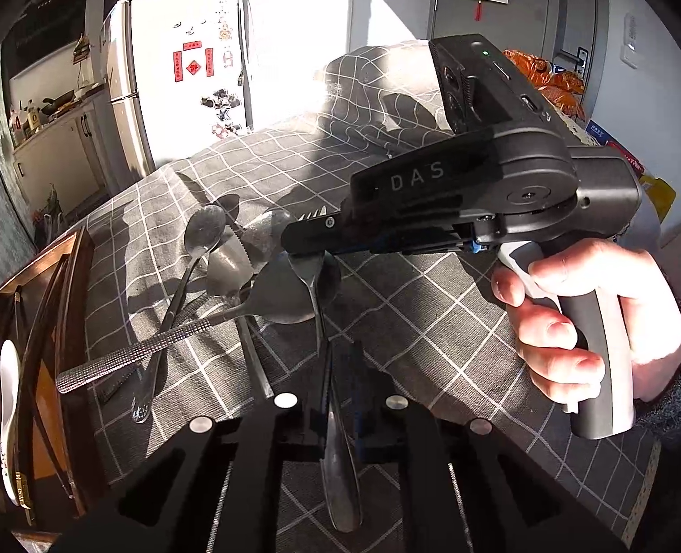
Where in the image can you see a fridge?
(184, 71)

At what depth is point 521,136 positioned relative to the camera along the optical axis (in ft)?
0.21

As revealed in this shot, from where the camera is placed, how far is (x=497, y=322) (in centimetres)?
16.9

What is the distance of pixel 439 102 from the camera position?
0.902 feet

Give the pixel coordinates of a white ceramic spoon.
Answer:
[9, 394]

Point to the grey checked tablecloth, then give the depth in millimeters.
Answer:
(408, 322), 167 millimeters

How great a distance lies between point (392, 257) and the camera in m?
0.21

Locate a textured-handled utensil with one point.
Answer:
[130,360]

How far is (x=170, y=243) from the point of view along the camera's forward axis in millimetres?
212

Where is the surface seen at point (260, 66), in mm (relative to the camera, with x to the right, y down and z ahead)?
(-271, -715, 709)

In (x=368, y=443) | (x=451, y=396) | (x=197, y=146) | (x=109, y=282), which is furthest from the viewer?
(x=197, y=146)

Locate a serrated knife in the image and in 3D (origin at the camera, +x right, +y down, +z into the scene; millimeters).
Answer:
[229,268], at (-79, -6, 185)

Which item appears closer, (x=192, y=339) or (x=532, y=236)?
(x=532, y=236)

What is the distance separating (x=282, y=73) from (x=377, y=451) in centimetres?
98.3

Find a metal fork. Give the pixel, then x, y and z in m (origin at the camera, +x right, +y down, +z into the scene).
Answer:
[339,474], at (0.000, 0.085, 0.096)

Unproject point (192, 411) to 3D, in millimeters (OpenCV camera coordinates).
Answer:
(-81, 73, 121)

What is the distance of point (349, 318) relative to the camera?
0.549 feet

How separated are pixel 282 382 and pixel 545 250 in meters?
0.15

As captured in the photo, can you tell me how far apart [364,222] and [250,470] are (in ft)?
0.35

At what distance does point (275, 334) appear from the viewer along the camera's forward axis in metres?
0.16

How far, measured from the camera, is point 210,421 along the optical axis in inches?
2.54

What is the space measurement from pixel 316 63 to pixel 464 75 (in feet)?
2.75

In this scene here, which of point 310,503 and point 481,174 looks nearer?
point 481,174
